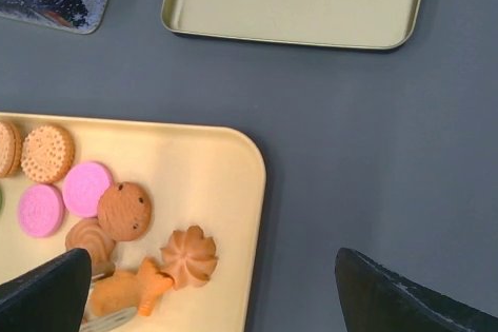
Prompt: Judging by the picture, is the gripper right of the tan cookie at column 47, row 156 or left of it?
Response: right

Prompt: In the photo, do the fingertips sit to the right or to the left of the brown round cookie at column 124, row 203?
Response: right

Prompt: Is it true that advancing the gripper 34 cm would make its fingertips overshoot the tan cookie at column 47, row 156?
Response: Yes.

